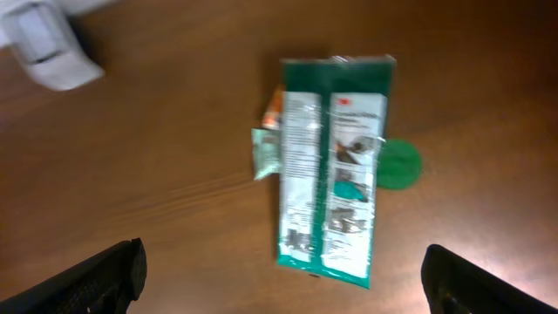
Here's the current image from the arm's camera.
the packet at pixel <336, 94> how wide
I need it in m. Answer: 0.128
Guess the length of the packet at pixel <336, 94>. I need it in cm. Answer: 30.5
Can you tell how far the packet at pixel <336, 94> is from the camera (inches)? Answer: 14.3
